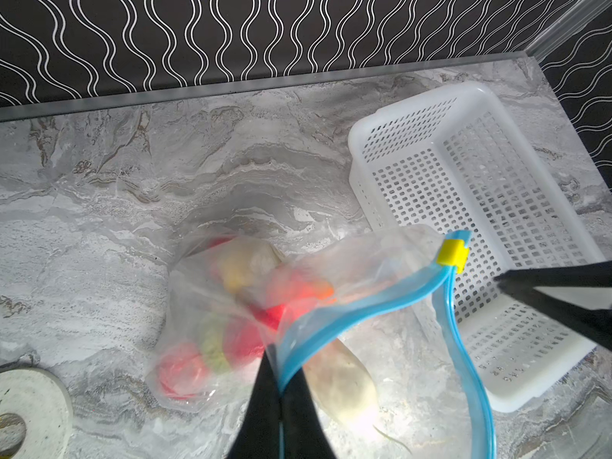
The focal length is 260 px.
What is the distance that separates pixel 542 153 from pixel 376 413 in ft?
1.865

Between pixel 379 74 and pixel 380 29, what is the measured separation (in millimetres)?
80

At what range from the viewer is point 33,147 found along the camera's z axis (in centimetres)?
32.1

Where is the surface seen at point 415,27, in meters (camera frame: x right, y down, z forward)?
(0.203, -0.355, 0.480)

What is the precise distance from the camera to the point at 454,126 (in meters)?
0.444

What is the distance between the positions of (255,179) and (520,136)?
0.394 m

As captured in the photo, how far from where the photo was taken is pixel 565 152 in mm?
573

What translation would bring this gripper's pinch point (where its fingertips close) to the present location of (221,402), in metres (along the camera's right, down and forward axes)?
(-0.097, 0.152, 0.223)

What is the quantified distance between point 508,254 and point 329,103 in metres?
0.383

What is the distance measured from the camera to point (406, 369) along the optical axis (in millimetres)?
391

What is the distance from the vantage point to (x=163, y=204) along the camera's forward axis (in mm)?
351

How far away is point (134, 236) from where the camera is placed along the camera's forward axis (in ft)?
1.093

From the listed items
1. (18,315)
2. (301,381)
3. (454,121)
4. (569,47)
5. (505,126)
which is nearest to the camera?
(301,381)

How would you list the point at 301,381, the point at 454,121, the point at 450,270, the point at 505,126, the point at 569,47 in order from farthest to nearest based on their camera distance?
the point at 569,47, the point at 454,121, the point at 505,126, the point at 450,270, the point at 301,381

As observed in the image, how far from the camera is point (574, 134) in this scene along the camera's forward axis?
59.2 centimetres

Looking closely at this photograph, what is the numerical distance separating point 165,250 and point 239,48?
320 mm

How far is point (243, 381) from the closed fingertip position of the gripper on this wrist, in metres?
0.254

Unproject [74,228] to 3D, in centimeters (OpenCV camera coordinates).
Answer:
(-31.0, -0.1, 31.6)

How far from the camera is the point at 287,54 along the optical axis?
43.8 centimetres

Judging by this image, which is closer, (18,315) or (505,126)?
(18,315)

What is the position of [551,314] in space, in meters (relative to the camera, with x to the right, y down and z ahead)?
(0.155, 0.050, 0.182)

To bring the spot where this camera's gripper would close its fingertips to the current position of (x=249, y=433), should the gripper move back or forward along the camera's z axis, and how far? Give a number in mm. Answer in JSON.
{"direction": "back", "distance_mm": 35}

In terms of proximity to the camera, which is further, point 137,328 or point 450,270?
point 137,328

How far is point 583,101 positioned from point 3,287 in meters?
1.102

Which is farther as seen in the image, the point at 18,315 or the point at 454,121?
the point at 454,121

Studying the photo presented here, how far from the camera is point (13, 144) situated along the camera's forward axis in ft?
1.037

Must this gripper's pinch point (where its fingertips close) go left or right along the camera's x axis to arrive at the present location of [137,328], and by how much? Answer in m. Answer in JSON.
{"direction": "left", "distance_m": 0.205}
